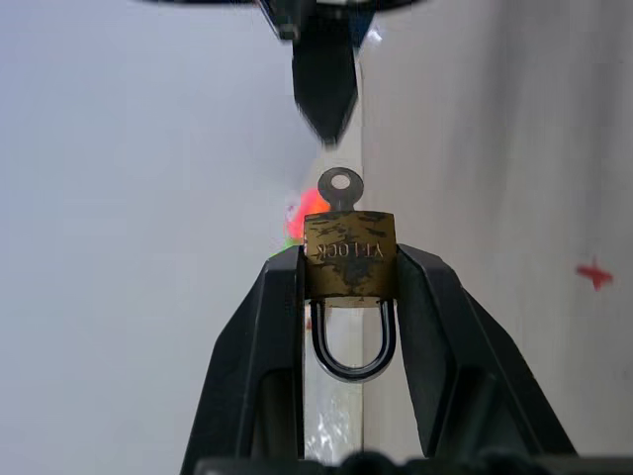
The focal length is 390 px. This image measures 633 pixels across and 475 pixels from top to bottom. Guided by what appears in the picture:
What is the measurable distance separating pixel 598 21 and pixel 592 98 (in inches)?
1.46

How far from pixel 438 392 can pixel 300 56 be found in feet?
0.486

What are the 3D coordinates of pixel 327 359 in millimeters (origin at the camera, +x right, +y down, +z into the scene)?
(3, 31, 99)

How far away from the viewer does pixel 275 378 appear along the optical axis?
0.198ft

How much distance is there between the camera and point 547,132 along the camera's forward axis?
0.584 feet

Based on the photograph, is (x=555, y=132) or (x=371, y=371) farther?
(x=555, y=132)

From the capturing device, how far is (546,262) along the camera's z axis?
0.524 ft

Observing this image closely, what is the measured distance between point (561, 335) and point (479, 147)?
126 millimetres

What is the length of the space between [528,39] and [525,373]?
21.3 cm

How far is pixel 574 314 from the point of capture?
0.463ft

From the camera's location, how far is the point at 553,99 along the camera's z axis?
0.588 ft

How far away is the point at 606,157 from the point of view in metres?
0.144

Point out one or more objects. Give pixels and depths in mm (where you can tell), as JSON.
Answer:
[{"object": "key", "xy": [341, 185], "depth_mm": 112}, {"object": "silvery shackle", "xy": [354, 345]}, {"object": "brass padlock", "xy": [349, 256], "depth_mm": 88}]

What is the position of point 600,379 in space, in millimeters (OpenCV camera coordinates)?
(92, 46, 125)

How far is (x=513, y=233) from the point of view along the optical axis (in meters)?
0.183

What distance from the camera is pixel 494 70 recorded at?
236 mm

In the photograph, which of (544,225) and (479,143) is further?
(479,143)

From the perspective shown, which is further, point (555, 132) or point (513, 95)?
point (513, 95)
